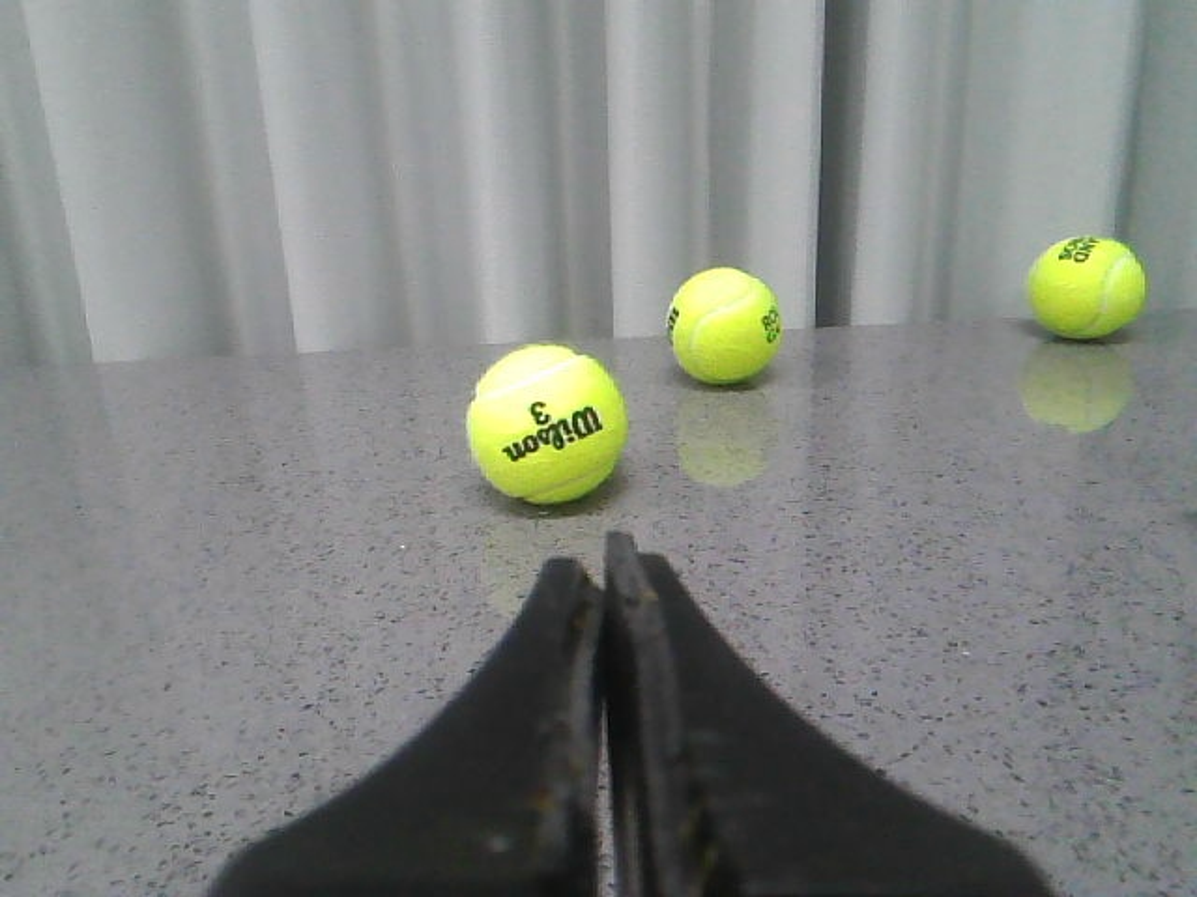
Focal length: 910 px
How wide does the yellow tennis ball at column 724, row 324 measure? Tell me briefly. Looks like 64 millimeters.
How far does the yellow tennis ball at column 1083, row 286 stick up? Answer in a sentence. It stands 59 millimeters high.
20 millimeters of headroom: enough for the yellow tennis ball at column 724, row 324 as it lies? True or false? false
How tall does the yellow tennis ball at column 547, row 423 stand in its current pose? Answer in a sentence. It's 63 millimeters tall.
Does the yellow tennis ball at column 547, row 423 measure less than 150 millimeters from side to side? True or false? true
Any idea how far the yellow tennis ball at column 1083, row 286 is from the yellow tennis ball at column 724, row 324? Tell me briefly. 236 millimeters
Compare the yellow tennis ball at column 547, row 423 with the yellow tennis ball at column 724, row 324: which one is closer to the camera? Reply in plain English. The yellow tennis ball at column 547, row 423, by the look of it.
